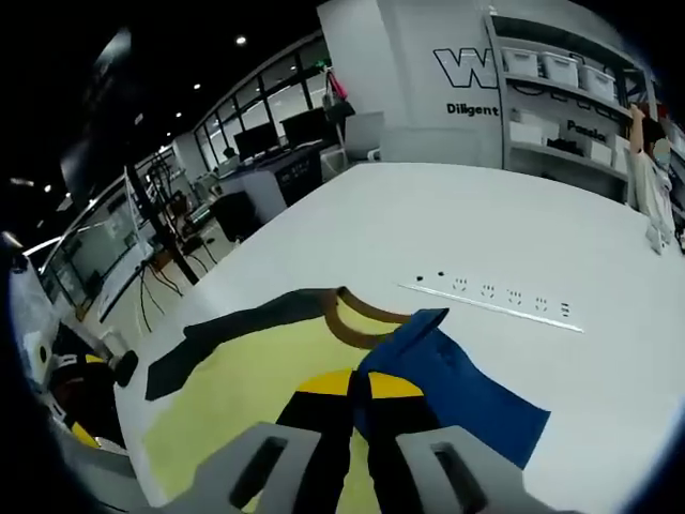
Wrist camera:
quick q: point column 337, row 189 farther from cam than the blue sleeve at column 450, row 375? Format: JSON
Answer:
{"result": true}
What's the range from the camera to point column 438, row 353? Report lengths in cm. Format: JSON
Answer:
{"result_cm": 20.4}
What's the distance to point column 202, row 134 from the camera position? Report lengths in cm. Format: JSON
Answer:
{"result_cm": 432.1}
Need to know the nearer one: point column 527, row 243 or point column 253, row 410. Format: JSON
Answer:
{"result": "point column 253, row 410"}
